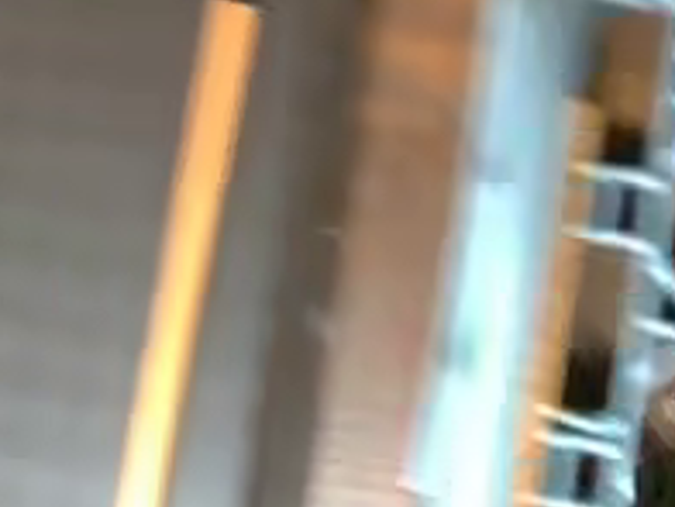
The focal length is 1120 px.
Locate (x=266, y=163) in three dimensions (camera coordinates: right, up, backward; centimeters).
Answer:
(-2.0, 2.5, -30.8)

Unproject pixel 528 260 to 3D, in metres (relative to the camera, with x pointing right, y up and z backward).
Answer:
(0.034, -0.001, -0.206)

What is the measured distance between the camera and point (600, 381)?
0.973ft

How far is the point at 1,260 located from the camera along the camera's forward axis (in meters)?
0.316

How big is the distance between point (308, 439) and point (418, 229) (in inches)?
2.53

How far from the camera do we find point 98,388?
1.032 ft

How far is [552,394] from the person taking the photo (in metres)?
0.291

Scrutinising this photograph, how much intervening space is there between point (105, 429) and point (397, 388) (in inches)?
3.23

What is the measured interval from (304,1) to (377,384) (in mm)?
106

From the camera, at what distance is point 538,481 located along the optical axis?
0.947 ft

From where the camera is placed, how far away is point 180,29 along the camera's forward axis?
30.9cm

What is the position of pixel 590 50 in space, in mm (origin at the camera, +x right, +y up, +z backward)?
(66, 54, -295)

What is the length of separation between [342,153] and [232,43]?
0.143 ft

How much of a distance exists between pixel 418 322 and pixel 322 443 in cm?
4.2

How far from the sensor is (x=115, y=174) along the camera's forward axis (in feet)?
1.024

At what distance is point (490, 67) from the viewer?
11.88 inches

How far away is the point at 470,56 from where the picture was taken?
30.2 centimetres
